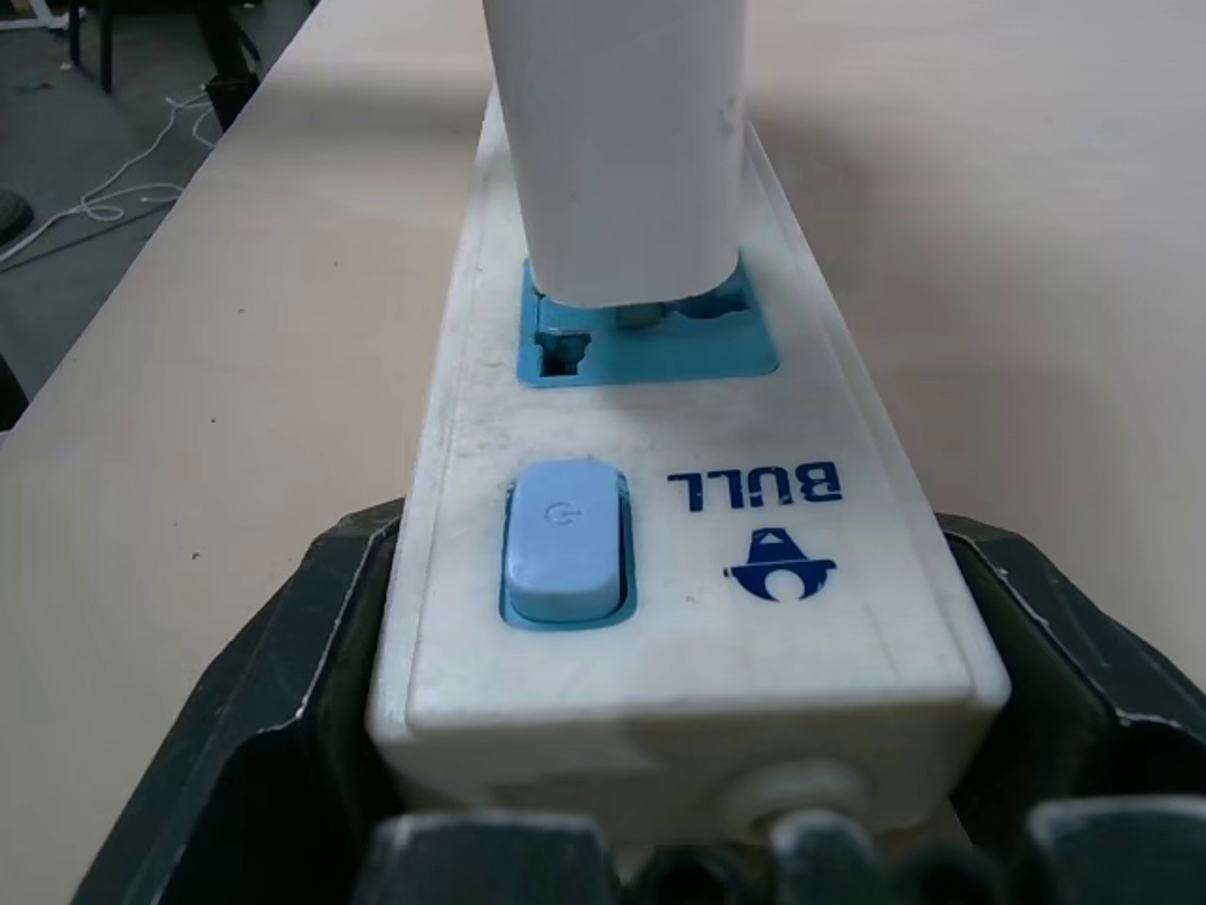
Looking at this photo, what's the depth of the blue switch? No need to be exact. approx. 7 cm
Determine the physical width of the blue switch. No need to be exact. approx. 1 cm
